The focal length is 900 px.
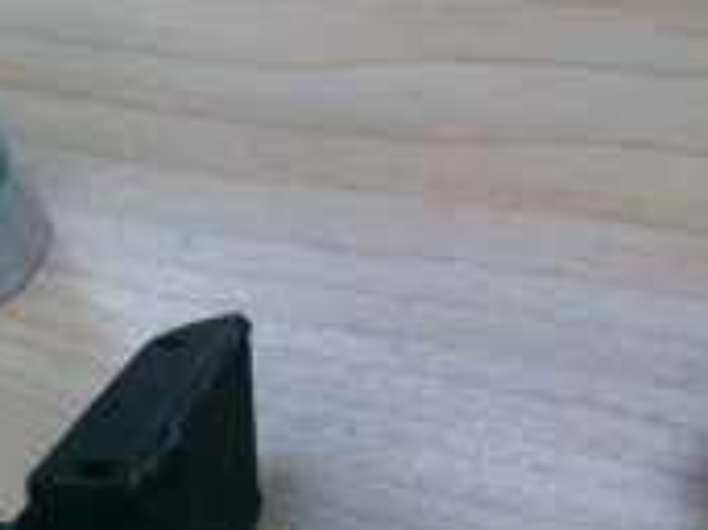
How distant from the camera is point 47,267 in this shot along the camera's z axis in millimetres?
128

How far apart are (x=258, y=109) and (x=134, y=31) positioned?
2.8cm

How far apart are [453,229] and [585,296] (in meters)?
0.021

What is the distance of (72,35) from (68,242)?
42mm

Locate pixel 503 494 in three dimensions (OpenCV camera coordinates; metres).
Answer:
(0.018, 0.027, 0.104)

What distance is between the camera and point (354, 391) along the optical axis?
0.113m

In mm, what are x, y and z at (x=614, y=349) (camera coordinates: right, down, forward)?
(34, 11, 114)

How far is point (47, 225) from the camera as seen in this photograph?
13.0 centimetres

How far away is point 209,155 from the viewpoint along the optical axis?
0.137 metres

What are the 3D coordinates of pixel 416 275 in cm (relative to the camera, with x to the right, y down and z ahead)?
(0.9, 0.2, 12.3)

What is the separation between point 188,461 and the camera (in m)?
0.073

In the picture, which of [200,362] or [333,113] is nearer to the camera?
[200,362]

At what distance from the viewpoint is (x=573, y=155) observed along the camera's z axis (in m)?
0.133

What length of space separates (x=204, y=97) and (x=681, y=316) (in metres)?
0.079

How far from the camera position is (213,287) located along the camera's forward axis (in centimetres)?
12.4

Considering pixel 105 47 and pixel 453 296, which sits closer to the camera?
pixel 453 296

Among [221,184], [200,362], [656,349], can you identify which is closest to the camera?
[200,362]

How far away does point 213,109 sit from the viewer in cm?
14.3

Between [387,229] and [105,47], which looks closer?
[387,229]

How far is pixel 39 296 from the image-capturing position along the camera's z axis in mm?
125

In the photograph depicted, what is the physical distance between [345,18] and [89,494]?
107 millimetres

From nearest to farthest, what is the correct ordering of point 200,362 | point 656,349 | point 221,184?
point 200,362 → point 656,349 → point 221,184
